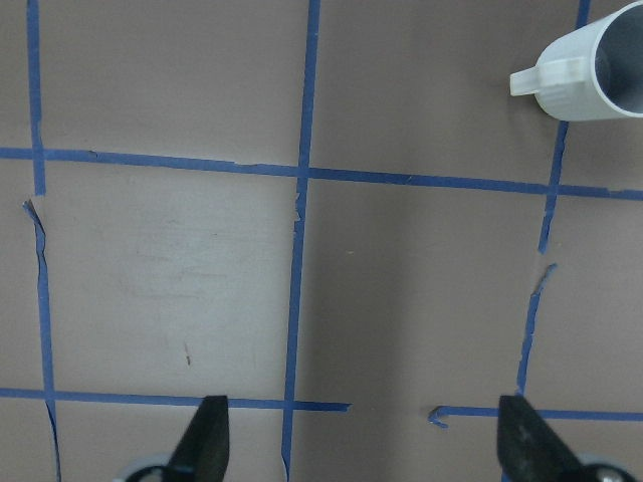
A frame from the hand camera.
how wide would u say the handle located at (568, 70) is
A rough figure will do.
approximately 0.02 meters
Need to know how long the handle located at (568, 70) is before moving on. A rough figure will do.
approximately 0.06 meters
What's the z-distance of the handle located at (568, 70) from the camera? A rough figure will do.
approximately 0.35 meters
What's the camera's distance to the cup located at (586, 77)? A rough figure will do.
approximately 0.34 meters
